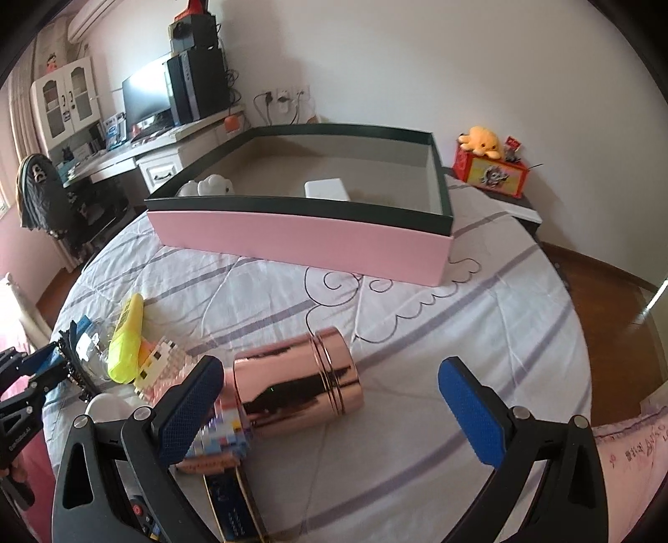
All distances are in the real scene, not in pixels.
* **the spot at pixel [166, 304] → the spot at pixel [129, 305] length:** 34 mm
* **can see the rose-gold canister:** YES
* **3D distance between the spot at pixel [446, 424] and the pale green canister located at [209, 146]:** can't see any pale green canister
* **pink box position in the image:** [299, 237]
* **est. distance the spot at pixel [296, 210] to the spot at pixel [469, 456]:** 182 mm
